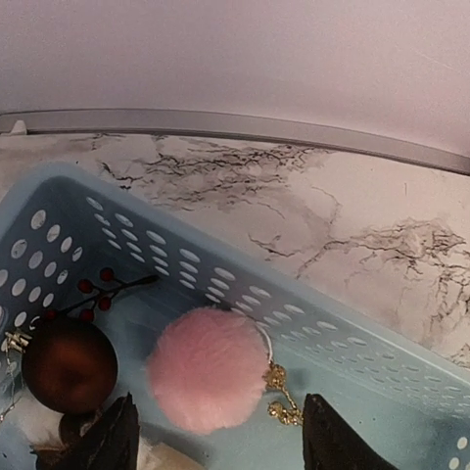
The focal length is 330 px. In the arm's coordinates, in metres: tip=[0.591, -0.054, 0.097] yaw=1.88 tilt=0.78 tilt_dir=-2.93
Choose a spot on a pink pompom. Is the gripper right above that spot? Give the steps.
Pink pompom: at (207, 364)
Going straight down, the gripper lands at: (211, 397)
Gap right in the picture ≈ -0.003 m
Gap up in the picture ≈ 0.015 m
Picture right, in the arm's axes = (cos(yaw), sin(yaw)) = (cos(1.88), sin(1.88)) = (-0.304, 0.953)
Picture up, in the arm's axes = (-sin(yaw), cos(yaw)) = (-0.953, -0.304)
Move = gap right · picture right + gap up · picture up = -0.003 · (-0.304, 0.953) + 0.015 · (-0.953, -0.304) = (-0.013, -0.007) m
Target = tip + move = (0.591, -0.054) + (-0.013, -0.007) = (0.578, -0.061) m
Length of the move = √((-0.013)² + (-0.007)²) = 0.015 m
Lined up (within 0.02 m)? 0.015 < 0.02, so yes
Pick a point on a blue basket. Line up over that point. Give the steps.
Blue basket: at (64, 225)
Going straight down, the gripper lands at: (211, 397)
Gap right in the picture ≈ -0.070 m
Gap up in the picture ≈ 0.075 m
Picture right, in the arm's axes = (cos(yaw), sin(yaw)) = (cos(1.88), sin(1.88)) = (-0.304, 0.953)
Picture up, in the arm's axes = (-sin(yaw), cos(yaw)) = (-0.953, -0.304)
Move = gap right · picture right + gap up · picture up = -0.070 · (-0.304, 0.953) + 0.075 · (-0.953, -0.304) = (-0.050, -0.090) m
Target = tip + move = (0.591, -0.054) + (-0.050, -0.090) = (0.541, -0.144) m
Length of the move = √((-0.050)² + (-0.090)²) = 0.103 m
Lined up to begin with (within 0.02 m)? 0.103 ≥ 0.02, so no
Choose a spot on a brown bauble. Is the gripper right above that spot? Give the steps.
Brown bauble: at (70, 357)
Going straight down, the gripper lands at: (211, 397)
Gap right in the picture ≈ -0.064 m
Gap up in the picture ≈ 0.015 m
Picture right, in the arm's axes = (cos(yaw), sin(yaw)) = (cos(1.88), sin(1.88)) = (-0.304, 0.953)
Picture up, in the arm's axes = (-sin(yaw), cos(yaw)) = (-0.953, -0.304)
Move = gap right · picture right + gap up · picture up = -0.064 · (-0.304, 0.953) + 0.015 · (-0.953, -0.304) = (0.005, -0.066) m
Target = tip + move = (0.591, -0.054) + (0.005, -0.066) = (0.596, -0.120) m
Length of the move = √(0.005² + (-0.066)²) = 0.066 m
Lined up (within 0.02 m)? 0.066 ≥ 0.02, so no
